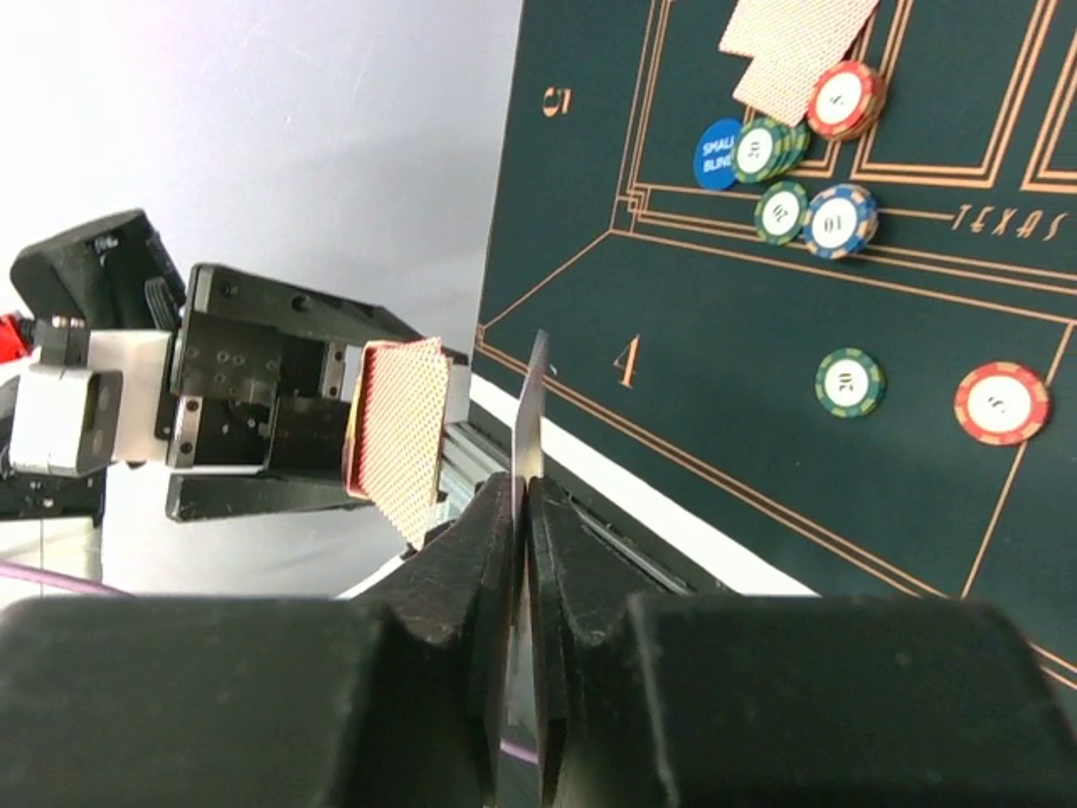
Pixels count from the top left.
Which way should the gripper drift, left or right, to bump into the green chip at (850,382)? right
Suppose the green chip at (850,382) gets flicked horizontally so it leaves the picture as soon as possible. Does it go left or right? right
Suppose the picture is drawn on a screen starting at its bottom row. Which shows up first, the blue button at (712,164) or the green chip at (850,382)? the green chip
